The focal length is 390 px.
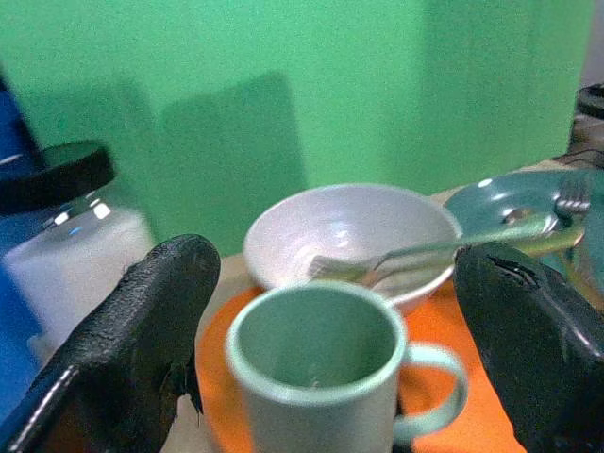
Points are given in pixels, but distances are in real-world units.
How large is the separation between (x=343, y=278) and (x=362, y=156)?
0.544 feet

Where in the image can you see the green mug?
[316,373]

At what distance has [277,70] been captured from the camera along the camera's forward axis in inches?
13.77

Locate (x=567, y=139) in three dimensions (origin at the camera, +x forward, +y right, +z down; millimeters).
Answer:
(496, 340, -112)

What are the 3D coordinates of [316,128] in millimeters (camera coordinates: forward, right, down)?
(384, 11, -97)

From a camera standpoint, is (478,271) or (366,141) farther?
(366,141)

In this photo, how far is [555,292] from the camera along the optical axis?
2.69 inches

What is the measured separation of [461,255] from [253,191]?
308 millimetres

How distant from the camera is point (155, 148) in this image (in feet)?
1.124

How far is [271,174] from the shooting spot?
0.389 meters

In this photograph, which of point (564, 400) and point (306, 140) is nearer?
point (564, 400)

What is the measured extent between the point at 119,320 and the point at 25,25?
0.322 meters

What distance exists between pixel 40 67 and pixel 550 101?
1.723 feet

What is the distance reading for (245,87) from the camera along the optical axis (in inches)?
13.65

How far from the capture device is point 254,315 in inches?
7.21

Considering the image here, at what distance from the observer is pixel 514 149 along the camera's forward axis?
1.552 ft

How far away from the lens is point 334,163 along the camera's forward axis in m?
0.406

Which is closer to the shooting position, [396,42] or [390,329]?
[390,329]
